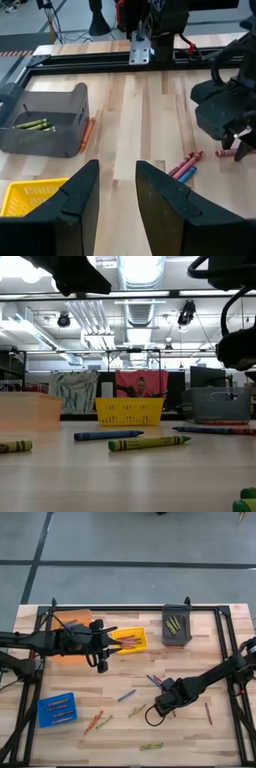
the yellow bin at [33, 197] in-plane TCP correction - 0.113 meters left; 0.169 meters down.
the yellow bin at [33, 197] distance along gripper axis - 0.209 meters.
